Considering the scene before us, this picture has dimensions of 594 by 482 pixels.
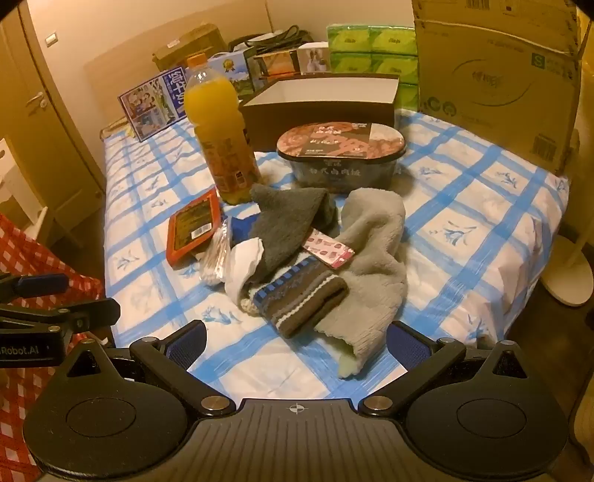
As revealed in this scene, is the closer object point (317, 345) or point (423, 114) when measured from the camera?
point (317, 345)

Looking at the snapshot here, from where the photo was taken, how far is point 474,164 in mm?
455

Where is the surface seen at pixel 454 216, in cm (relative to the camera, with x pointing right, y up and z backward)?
(24.6, 6.2, -38.1)

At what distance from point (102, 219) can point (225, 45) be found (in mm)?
1415

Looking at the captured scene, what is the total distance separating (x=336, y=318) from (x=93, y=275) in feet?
4.859

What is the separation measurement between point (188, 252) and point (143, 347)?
38.3 cm

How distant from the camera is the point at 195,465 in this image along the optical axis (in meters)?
0.037

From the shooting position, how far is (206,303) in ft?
1.193

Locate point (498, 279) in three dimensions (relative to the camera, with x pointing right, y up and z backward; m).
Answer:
(0.262, -0.030, -0.293)

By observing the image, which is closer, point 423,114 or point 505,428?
point 505,428

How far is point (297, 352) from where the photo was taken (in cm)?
29.5

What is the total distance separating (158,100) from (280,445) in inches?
47.17

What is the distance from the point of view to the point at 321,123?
474 millimetres

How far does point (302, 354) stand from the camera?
293mm

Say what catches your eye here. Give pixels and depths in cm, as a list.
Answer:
- dark grey sock (286, 219): 35.7 cm
- light grey sock (375, 259): 29.7 cm
- striped sock (304, 296): 30.1 cm

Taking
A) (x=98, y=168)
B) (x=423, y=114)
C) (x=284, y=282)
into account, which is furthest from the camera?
(x=98, y=168)

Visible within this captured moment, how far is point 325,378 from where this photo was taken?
27.1cm

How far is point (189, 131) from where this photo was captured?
84.0 cm
